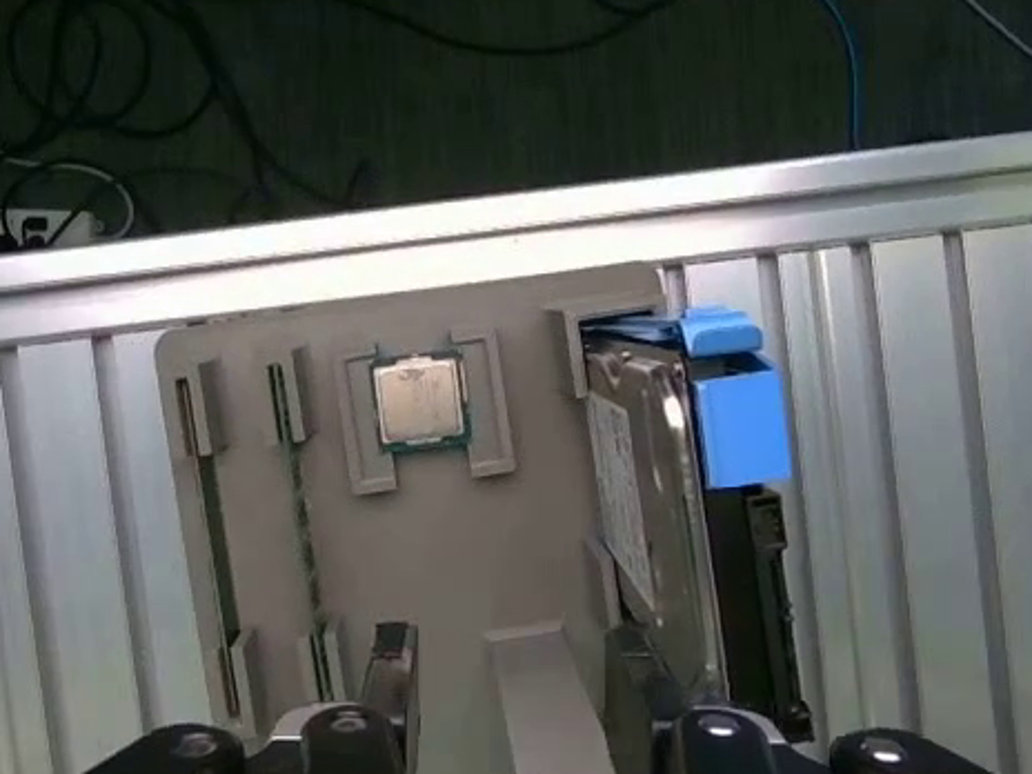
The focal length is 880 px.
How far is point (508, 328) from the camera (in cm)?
35.7
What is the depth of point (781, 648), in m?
0.213
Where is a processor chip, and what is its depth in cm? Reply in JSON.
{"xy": [421, 408], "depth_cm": 34.5}
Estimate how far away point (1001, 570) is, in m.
0.369
